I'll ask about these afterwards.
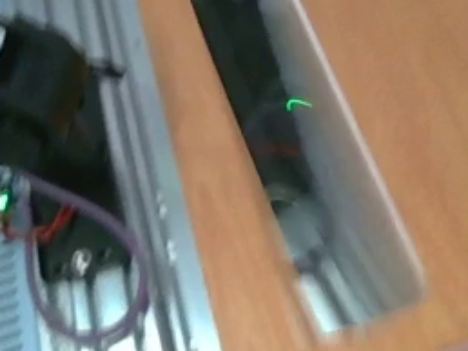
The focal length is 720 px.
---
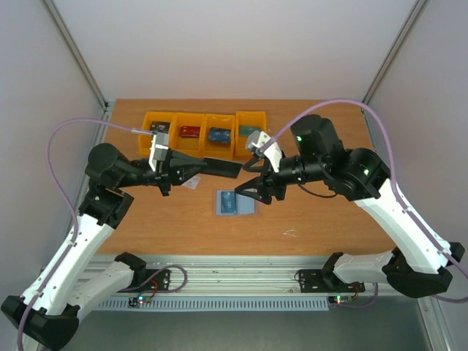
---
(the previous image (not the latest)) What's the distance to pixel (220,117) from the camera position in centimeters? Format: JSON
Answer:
{"estimate_cm": 59.9}
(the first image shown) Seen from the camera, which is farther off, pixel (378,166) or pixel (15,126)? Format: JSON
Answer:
{"estimate": "pixel (378,166)"}
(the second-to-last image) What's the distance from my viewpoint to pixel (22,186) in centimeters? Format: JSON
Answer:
{"estimate_cm": 57.6}
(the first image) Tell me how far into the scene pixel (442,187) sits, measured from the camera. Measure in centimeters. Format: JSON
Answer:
{"estimate_cm": 52.5}
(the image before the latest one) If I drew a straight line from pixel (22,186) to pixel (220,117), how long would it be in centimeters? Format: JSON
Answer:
{"estimate_cm": 17.0}
